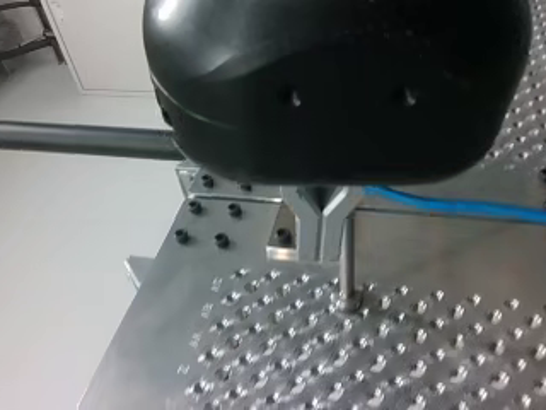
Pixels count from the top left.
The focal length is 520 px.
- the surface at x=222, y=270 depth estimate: 13 in
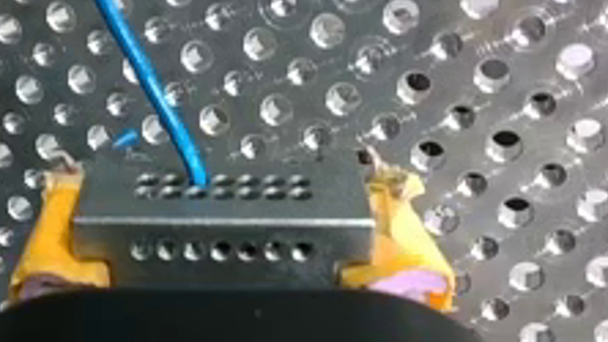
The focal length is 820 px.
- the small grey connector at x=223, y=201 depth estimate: 5 in
